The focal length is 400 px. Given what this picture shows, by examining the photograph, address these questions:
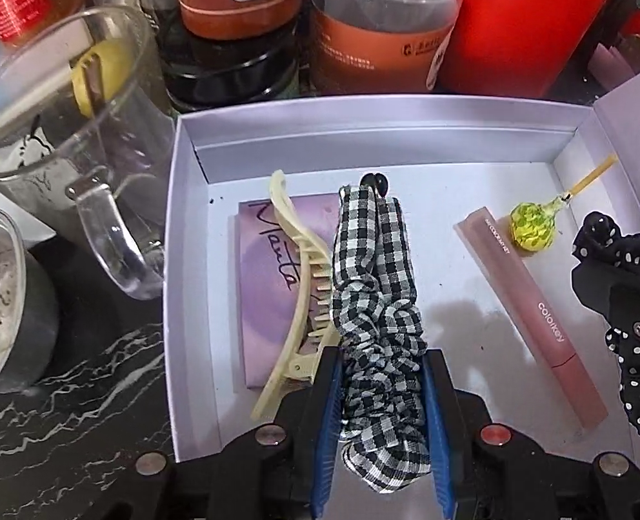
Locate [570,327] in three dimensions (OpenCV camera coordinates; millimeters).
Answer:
(134, 38, 182)

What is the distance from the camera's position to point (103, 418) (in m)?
0.170

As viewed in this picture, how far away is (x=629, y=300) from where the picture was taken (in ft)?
0.314

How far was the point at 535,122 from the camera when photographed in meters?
0.185

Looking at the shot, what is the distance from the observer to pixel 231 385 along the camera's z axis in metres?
0.174

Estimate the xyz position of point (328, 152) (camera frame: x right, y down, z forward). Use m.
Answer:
(0.004, -0.055, 0.199)

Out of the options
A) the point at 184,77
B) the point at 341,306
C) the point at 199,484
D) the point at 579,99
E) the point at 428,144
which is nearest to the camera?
the point at 199,484

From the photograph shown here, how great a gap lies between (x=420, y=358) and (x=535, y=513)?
6.2 centimetres

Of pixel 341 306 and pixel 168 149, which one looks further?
pixel 168 149

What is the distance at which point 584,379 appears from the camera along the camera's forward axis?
0.525 ft

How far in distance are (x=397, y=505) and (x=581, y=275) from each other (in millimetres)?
128

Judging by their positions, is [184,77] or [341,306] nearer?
[341,306]

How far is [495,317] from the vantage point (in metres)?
0.185

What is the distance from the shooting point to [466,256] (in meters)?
0.197

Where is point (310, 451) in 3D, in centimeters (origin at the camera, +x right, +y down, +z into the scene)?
(-0.3, 3.9, 7.4)

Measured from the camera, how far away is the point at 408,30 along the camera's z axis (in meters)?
0.162

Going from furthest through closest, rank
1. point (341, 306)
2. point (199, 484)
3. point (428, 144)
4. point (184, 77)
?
point (428, 144) → point (184, 77) → point (341, 306) → point (199, 484)

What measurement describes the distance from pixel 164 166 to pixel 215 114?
0.108 ft

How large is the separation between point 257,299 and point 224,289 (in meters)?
0.025

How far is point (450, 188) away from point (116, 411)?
21.6cm

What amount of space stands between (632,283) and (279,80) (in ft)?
0.550

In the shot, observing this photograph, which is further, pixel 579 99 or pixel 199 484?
pixel 579 99

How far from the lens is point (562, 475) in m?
0.059
